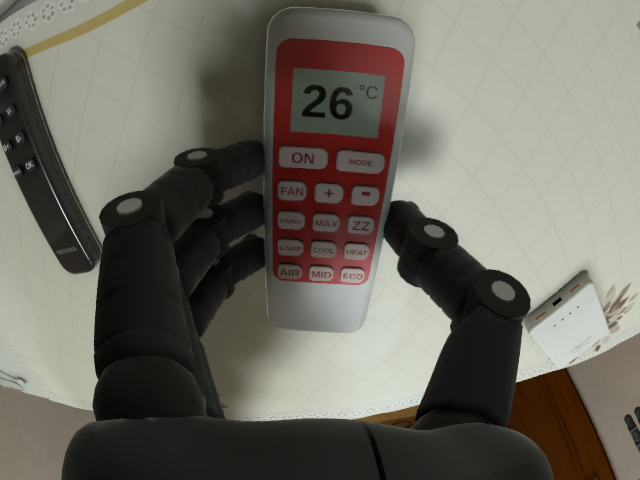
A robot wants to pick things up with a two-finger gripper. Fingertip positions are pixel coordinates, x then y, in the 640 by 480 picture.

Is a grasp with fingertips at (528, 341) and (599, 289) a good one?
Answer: Yes

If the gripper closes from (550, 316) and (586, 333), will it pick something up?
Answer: No

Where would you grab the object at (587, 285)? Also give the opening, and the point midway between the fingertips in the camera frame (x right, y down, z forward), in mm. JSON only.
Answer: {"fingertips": [[534, 350], [603, 296]], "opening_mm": 90, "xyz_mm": [246, 83, 245]}

